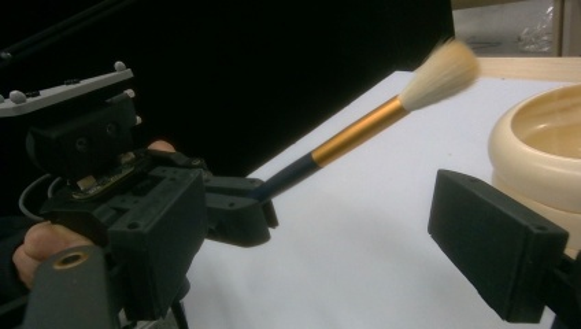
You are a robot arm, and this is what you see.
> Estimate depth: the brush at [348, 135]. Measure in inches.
4.0 inches
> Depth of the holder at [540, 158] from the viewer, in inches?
6.5 inches
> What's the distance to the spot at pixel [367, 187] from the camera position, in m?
0.351 metres
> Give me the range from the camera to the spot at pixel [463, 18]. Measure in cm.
252.1 centimetres
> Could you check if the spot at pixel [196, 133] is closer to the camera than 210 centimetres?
Yep
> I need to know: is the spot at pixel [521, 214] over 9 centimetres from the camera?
Nope
